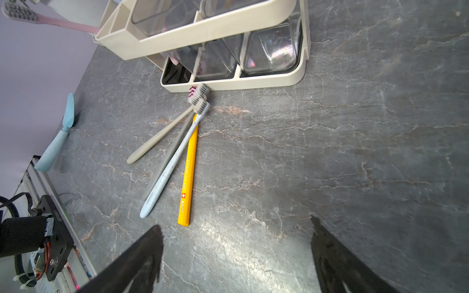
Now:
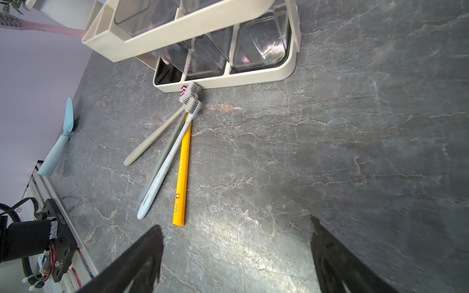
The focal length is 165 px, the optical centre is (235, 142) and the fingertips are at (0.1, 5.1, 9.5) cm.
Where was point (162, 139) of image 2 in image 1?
[168, 138]
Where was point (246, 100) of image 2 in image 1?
[255, 104]
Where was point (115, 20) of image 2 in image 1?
[132, 19]
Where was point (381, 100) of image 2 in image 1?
[388, 109]
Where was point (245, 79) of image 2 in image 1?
[254, 83]
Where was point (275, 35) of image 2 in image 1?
[286, 42]
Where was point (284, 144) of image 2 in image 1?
[292, 148]
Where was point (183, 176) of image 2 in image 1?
[189, 176]
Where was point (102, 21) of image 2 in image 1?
[118, 20]
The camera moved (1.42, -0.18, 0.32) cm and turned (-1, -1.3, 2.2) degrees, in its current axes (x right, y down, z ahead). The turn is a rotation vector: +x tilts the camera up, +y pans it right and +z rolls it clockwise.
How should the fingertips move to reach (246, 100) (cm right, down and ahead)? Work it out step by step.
In image 1: (255, 104)
Lens distortion: small
Corrected for the turn = (255, 104) rotated by (1, 1.3, -2.2) degrees = (257, 100)
Shift in x = 257 - 246 = 11 px
Pixels from centre = 257 - 235 = 22 px
Depth = (focal length × move right - pixels from centre × move ahead) / shift = (165 × 1.42 - 22 × 0.32) / 11 = (234.3 - 7.04) / 11 = 227.26 / 11 = 20.7 cm
Right of the camera ≈ 1.4 cm
Down from the camera ≈ -4.9 cm
From the fingertips = (right, down, depth) - fingertips = (1.4, -4.9, 20.7) - (0.1, 5.1, 9.5) = (1.3, -10.0, 11.2) cm
If I closed now, would that point be between the fingertips? no
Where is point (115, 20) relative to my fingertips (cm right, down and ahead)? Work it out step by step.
In image 1: (132, 19)
Lens distortion: small, but non-square pixels can throw off triangulation
Estimated depth ≈ 16.2 cm
Right of the camera ≈ -11.9 cm
Down from the camera ≈ -11.3 cm
From the fingertips = (right, down, depth) - fingertips = (-11.9, -11.3, 16.2) - (0.1, 5.1, 9.5) = (-12.0, -16.4, 6.7) cm
If I closed now, would that point be between the fingertips? no
